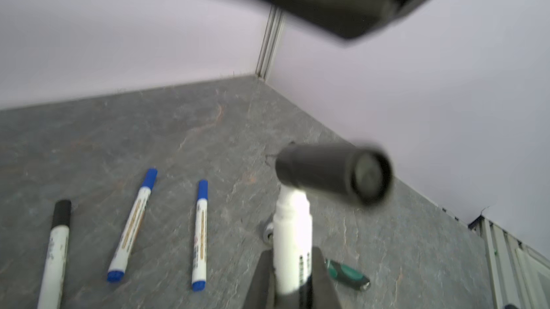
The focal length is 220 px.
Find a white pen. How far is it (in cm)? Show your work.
Position in the image: (122, 254)
Opposite edges: (112, 282), (150, 168)
Apparent size = sqrt((150 - 112)**2 + (282 - 168)**2) = 120 px
Actual size ~ 13.3 cm
Depth = focal length * actual size / apparent size = 220 * 13.3 / 120 = 24.4 cm
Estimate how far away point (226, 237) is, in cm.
29.0
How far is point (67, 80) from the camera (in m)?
0.387
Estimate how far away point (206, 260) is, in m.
0.261
